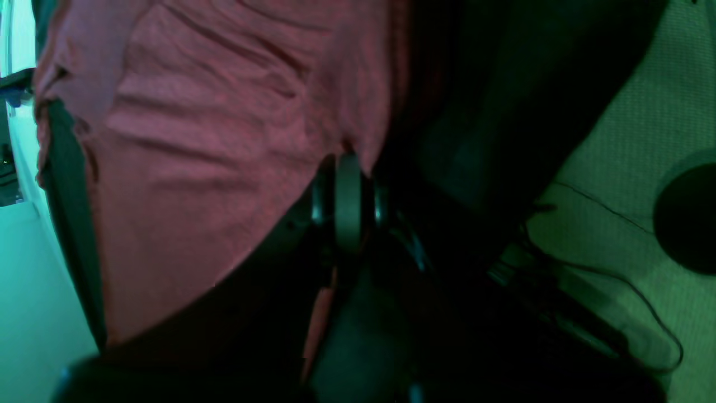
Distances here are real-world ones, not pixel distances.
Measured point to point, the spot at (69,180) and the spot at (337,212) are 56.0 cm apart.
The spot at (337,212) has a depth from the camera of 9.2 cm.
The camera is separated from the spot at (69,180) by 45.4 cm.
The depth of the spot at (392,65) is 9.5 cm.
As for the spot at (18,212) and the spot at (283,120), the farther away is the spot at (18,212).
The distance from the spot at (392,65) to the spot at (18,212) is 121.1 cm.
